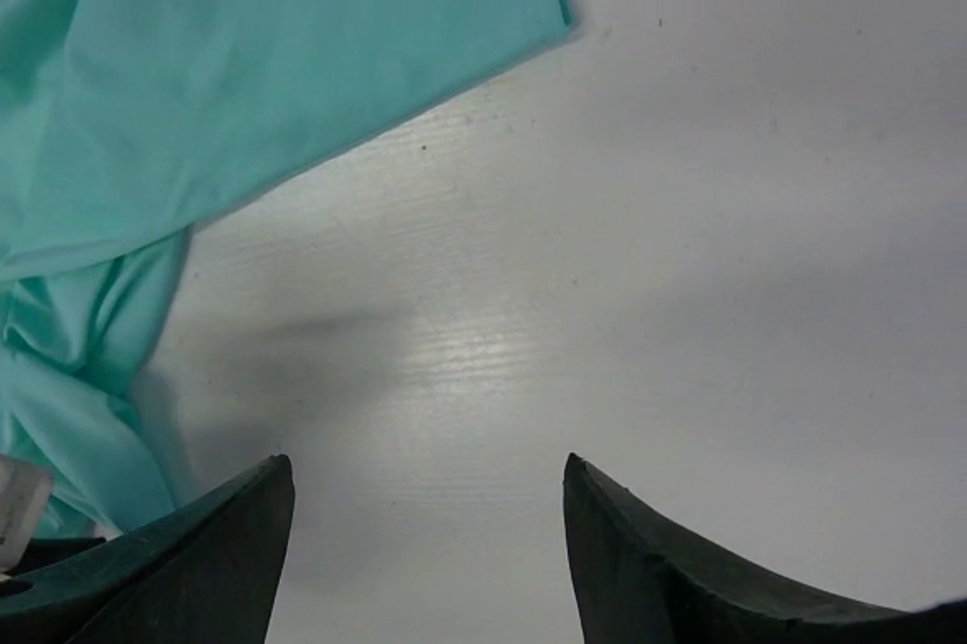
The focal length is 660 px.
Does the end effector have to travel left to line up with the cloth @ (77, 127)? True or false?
true

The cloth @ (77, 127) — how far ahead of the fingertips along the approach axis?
9 in ahead.

